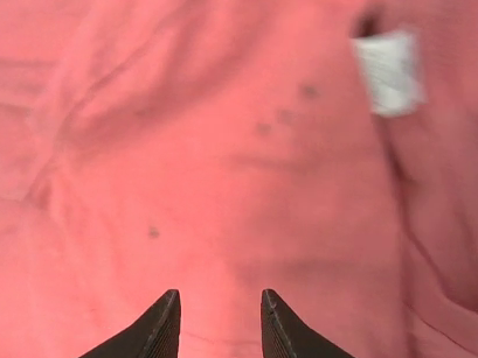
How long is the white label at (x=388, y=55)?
~27 millimeters
